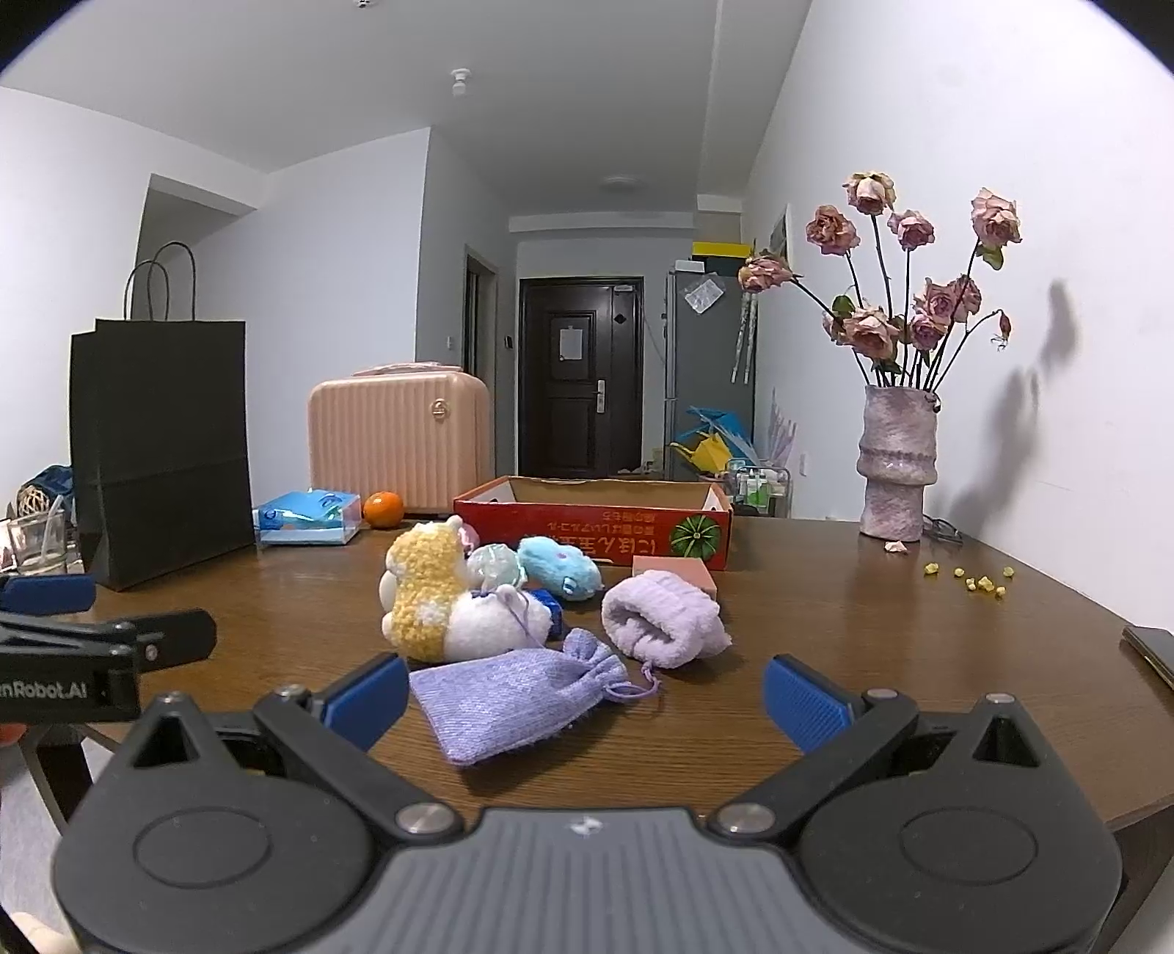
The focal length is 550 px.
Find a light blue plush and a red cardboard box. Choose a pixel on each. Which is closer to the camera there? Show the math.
Light blue plush: at (560, 568), depth ~ 49.0 cm
Red cardboard box: at (613, 521), depth ~ 61.6 cm
Comparison: 49.0 < 61.6
Answer: light blue plush
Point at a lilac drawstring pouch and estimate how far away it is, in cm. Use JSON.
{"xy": [511, 700], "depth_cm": 27.4}
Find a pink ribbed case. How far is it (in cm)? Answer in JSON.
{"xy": [405, 428], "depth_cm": 83.0}
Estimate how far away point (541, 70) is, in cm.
205.5
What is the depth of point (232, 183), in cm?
248.4
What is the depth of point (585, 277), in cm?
473.6
